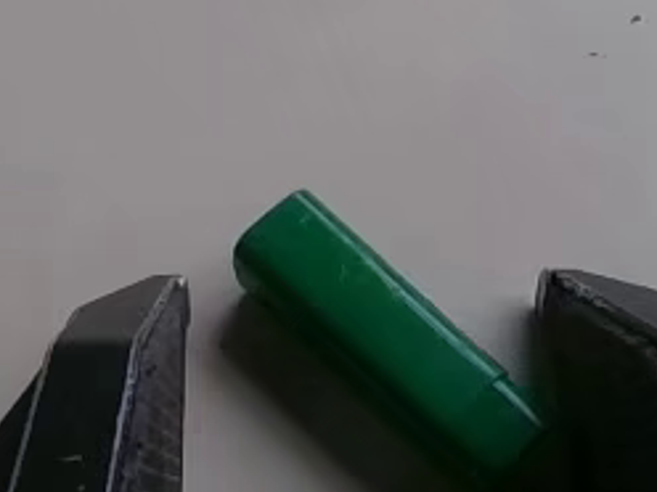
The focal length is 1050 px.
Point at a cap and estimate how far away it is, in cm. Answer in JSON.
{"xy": [382, 331], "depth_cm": 9.6}
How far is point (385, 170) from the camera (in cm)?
11.2
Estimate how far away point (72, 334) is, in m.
0.081
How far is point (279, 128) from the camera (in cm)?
11.6
